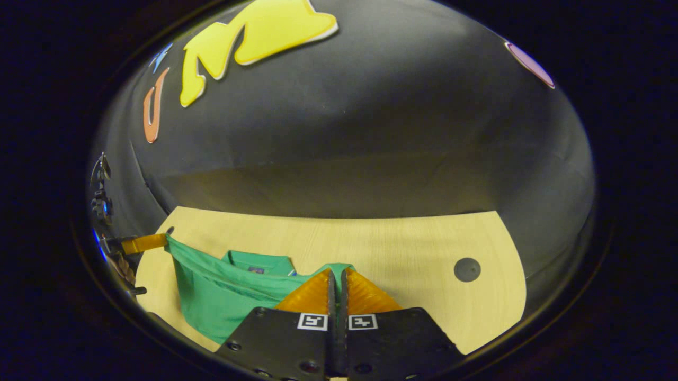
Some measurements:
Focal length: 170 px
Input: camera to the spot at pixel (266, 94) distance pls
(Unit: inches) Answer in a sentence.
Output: Its depth is about 6.3 inches.
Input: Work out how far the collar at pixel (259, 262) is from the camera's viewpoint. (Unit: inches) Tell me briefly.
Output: Maybe 10.6 inches.
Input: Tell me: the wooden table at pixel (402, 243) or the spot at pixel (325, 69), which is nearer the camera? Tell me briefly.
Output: The spot at pixel (325, 69).
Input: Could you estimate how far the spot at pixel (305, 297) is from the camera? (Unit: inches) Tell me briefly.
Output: Estimated at 3.4 inches.
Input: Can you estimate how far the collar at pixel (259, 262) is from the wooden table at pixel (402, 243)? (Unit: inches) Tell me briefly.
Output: Around 10.4 inches, point to point.
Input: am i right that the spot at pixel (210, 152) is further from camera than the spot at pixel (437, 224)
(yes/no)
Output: No.
